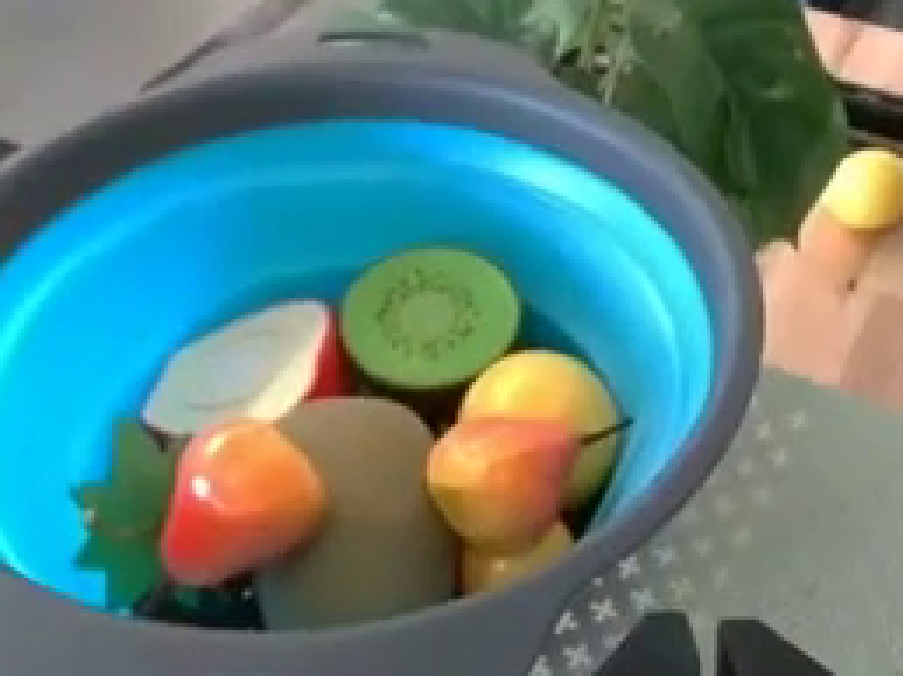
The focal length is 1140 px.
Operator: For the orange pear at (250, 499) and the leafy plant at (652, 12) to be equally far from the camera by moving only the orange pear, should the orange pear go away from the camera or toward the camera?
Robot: away from the camera
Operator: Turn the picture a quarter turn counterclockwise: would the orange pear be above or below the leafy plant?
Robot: below
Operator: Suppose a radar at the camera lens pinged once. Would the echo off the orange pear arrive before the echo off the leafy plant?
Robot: yes
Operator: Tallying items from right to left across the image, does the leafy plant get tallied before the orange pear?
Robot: yes
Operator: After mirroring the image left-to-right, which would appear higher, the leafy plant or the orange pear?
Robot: the leafy plant
